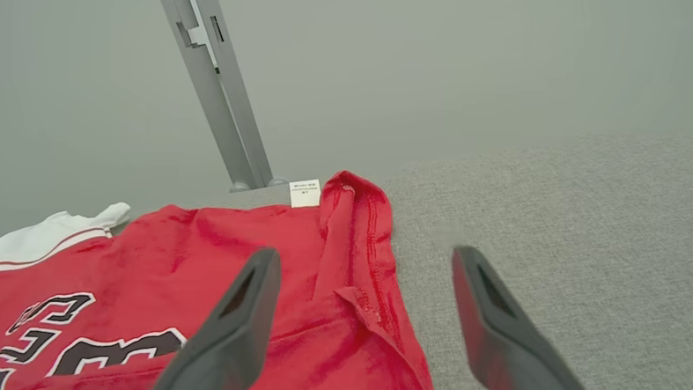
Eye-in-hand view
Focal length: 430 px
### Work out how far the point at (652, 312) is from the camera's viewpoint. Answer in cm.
21.9 cm

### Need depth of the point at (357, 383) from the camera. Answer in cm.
19.5 cm

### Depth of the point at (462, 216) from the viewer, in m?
0.326 m

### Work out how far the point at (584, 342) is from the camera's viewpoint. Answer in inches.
8.3 in

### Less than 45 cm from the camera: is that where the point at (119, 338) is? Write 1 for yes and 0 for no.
1

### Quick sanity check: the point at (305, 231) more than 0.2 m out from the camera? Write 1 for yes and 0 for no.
1

